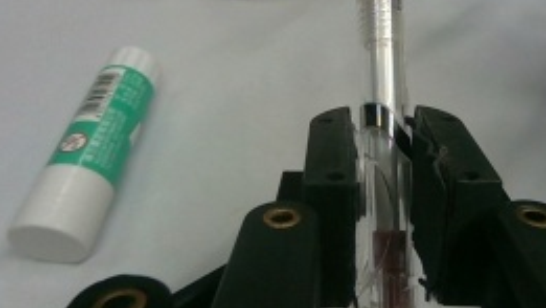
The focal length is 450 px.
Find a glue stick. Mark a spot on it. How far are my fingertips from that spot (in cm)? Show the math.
Where the fingertips would meet: at (380, 158), depth ≈ 11.2 cm
Glue stick: at (53, 231), depth ≈ 14.6 cm
Ahead = object depth - fingertip depth = 14.6 - 11.2 = 3.4 cm
Right of the fingertips ≈ -10.3 cm
Down from the fingertips ≈ 2.6 cm
Distance = √(ahead² + right² + down²) = √(3.4² + (-10.3)² + 2.6²) = 11.2 cm
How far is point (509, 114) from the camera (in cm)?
25.4
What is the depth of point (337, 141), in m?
0.084
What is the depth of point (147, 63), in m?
0.206
